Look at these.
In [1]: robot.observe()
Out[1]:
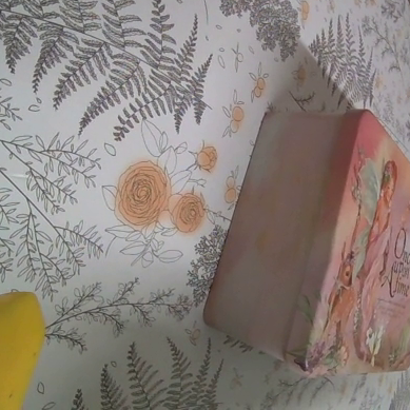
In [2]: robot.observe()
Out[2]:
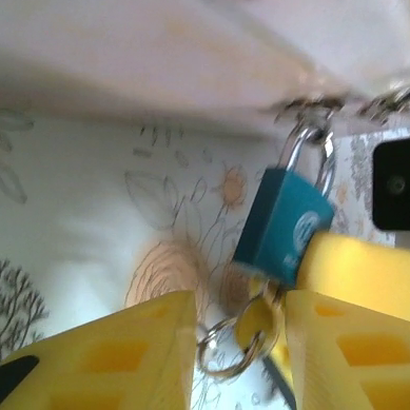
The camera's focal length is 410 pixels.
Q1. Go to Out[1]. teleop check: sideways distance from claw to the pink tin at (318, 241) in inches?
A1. Seen from the wrist camera, the pink tin at (318, 241) is offset from the fingertips by 1.9 inches to the right.

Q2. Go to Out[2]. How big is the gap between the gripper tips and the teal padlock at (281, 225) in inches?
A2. The teal padlock at (281, 225) sits 0.8 inches from the gripper's fingertips.

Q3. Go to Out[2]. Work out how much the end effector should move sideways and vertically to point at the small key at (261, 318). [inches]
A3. Aiming the tool tip at the small key at (261, 318) without moving forward requires 0.2 inches to the right and 0.4 inches down.

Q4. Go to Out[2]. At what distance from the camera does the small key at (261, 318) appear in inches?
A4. The estimated depth of the small key at (261, 318) from the camera is 4.0 inches.

